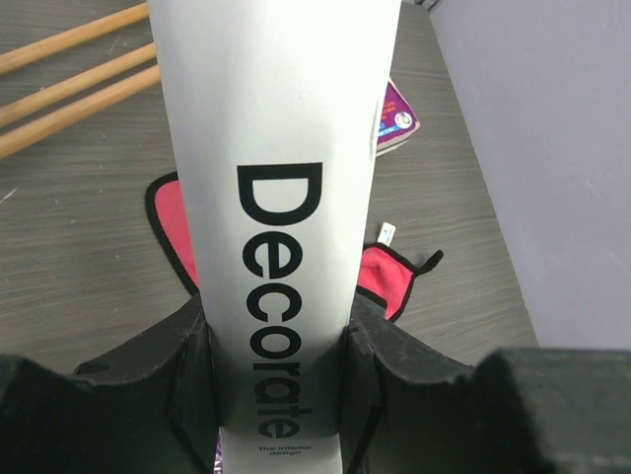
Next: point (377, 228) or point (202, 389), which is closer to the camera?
point (202, 389)
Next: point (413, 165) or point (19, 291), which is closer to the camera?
point (19, 291)
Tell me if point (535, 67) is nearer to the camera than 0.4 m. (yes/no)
no
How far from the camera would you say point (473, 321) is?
I'd estimate 0.625 m.
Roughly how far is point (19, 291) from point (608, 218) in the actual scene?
The distance is about 0.710 m.
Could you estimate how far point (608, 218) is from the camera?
Point (608, 218) sits about 0.603 m away.
